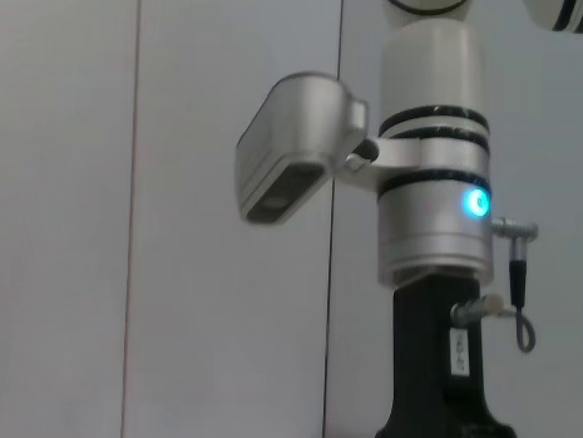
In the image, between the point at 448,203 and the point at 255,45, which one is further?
the point at 255,45

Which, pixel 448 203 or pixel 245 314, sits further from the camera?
pixel 245 314

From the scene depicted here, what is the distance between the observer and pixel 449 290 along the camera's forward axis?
0.397 metres

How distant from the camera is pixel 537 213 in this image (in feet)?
2.927

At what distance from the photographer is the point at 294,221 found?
35.96 inches

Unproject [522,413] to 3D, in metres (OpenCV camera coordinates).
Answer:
(0.262, 0.222, 0.881)

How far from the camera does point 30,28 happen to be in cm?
56.0

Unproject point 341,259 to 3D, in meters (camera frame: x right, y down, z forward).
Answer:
(0.065, 0.052, 0.998)

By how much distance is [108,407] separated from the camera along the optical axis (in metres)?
0.637

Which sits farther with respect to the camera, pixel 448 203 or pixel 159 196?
pixel 159 196

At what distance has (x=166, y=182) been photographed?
0.699 meters

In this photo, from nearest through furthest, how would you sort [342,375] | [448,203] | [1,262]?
[448,203] → [1,262] → [342,375]

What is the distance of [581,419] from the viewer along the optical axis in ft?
2.807

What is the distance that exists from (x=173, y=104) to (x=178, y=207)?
0.312 ft

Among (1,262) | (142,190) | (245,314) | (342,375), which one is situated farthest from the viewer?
(342,375)

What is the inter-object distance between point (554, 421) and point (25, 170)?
635mm

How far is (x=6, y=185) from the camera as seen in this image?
1.778ft

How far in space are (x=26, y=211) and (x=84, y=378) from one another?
14.9 cm

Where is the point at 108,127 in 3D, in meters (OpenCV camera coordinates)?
(-0.152, -0.076, 0.631)

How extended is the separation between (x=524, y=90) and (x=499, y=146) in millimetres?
67

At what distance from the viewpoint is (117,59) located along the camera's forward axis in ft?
2.104

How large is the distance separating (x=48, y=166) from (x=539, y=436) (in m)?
0.619

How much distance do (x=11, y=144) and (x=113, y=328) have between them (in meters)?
0.182
